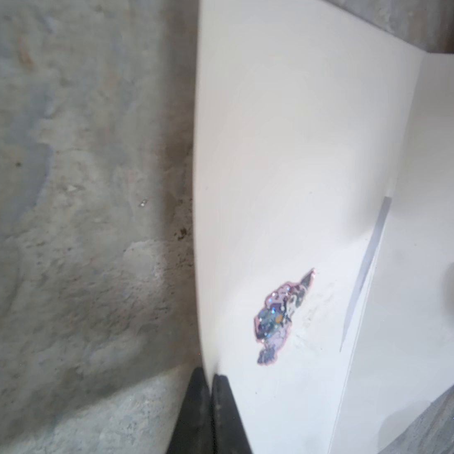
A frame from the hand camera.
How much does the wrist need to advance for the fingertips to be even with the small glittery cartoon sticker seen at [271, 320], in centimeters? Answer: Approximately 2.0cm
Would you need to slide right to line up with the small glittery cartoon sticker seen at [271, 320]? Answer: Yes
